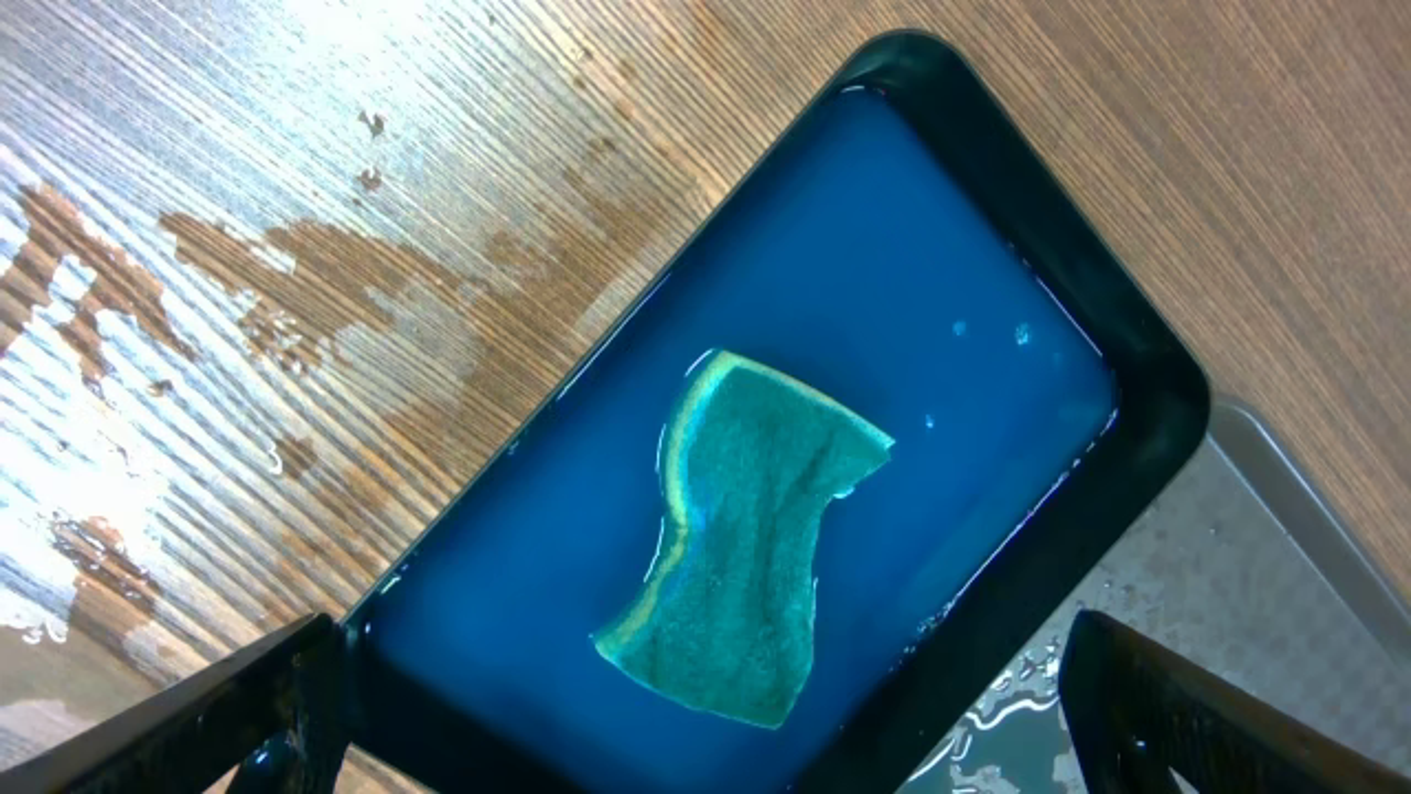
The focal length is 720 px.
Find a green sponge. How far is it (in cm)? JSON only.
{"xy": [772, 451], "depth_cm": 22.9}
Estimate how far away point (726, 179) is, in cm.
24.2
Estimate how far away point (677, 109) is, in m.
0.23
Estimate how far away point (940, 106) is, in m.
0.23
